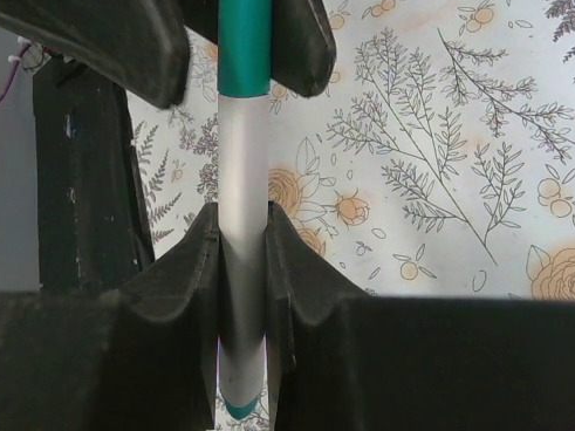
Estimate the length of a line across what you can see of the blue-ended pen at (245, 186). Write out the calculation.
True size: about 1.2 cm
Edge pixels: (218, 186), (266, 187)
Size in the image = sqrt((266 - 218)^2 + (187 - 186)^2) = 48 px
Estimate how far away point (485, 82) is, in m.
0.247
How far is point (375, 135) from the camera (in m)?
0.274
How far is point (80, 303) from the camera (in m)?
0.035
